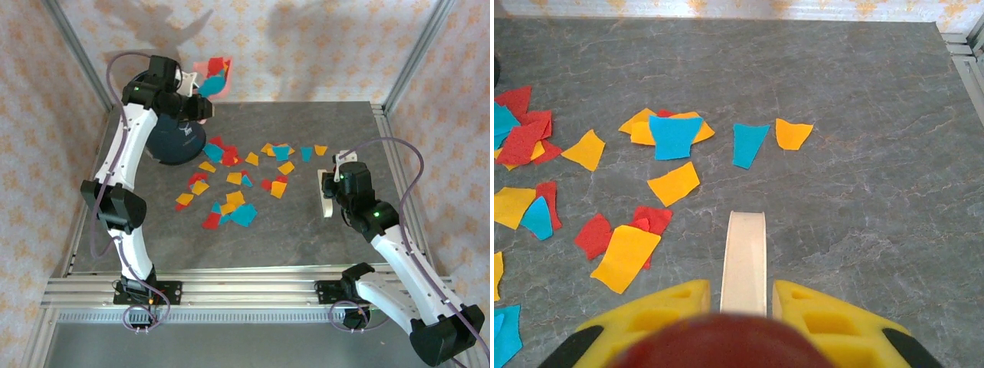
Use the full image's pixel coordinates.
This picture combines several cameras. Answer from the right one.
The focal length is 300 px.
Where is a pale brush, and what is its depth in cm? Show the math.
Position in the image: (745, 253)
Edge pixels: (724, 262), (765, 264)
Apparent size = sqrt((765 - 724)^2 + (264 - 262)^2) = 41 px
Physical size ≈ 2.2 cm
Distance from the camera = focal length * physical size / apparent size = 300 * 2.2 / 41 = 16.1 cm
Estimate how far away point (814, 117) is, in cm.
40.5
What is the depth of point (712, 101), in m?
0.424
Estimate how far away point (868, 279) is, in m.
0.297
